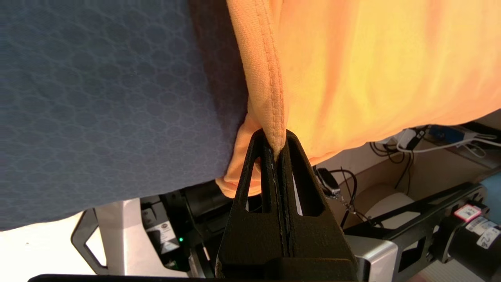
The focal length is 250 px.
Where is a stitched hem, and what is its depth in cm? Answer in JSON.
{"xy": [270, 78], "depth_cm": 9.5}
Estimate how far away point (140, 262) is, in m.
0.562
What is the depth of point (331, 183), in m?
0.457
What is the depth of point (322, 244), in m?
0.076
